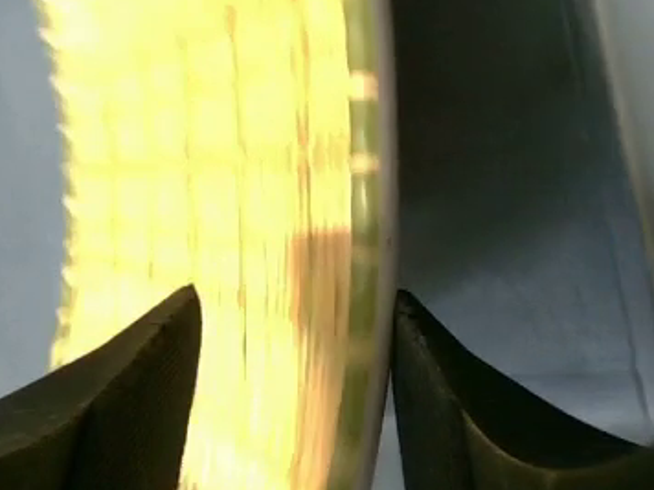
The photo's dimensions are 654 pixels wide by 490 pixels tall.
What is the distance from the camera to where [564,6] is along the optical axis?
188 millimetres

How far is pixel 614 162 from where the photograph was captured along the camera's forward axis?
0.621 ft

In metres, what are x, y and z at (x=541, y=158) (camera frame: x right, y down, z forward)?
(0.060, -0.024, 0.201)

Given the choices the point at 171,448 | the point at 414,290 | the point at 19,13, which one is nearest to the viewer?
the point at 171,448

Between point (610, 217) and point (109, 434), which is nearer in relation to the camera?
point (109, 434)

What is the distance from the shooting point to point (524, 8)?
0.194 m

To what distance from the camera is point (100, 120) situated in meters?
0.262

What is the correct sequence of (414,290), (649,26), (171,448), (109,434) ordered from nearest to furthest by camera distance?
(109,434) → (171,448) → (649,26) → (414,290)

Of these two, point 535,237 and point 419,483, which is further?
point 535,237

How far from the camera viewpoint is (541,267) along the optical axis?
0.209 m

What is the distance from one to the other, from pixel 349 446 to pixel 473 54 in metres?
0.125

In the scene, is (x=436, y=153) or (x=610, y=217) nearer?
(x=610, y=217)

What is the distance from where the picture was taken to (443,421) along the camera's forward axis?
0.282 feet

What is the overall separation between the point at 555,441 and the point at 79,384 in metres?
0.060

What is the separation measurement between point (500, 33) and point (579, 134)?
3.6 cm

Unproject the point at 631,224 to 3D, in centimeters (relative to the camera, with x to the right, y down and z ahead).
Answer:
(8.0, -0.5, 19.0)

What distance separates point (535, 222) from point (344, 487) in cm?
11.0

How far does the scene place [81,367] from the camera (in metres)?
0.102

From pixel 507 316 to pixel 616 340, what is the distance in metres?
0.031

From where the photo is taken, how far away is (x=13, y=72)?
1.038ft

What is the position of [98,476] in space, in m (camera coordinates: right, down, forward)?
(-0.028, 0.028, 0.088)

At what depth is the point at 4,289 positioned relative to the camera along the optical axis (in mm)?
359

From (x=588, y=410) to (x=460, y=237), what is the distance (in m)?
0.062
